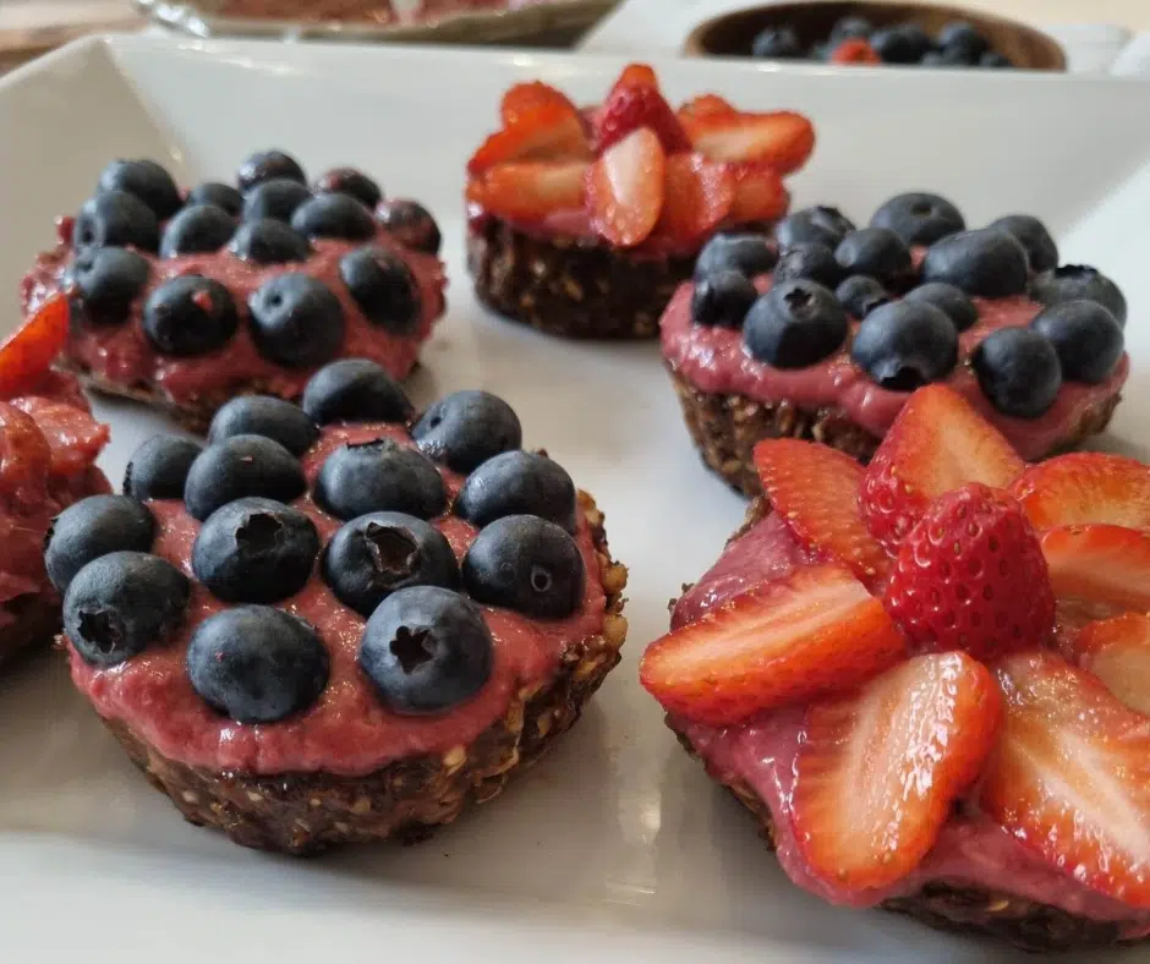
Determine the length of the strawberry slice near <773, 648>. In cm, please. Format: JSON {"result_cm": 3}
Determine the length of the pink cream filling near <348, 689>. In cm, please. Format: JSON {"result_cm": 6}
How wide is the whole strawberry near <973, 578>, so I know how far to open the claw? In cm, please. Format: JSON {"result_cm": 2}
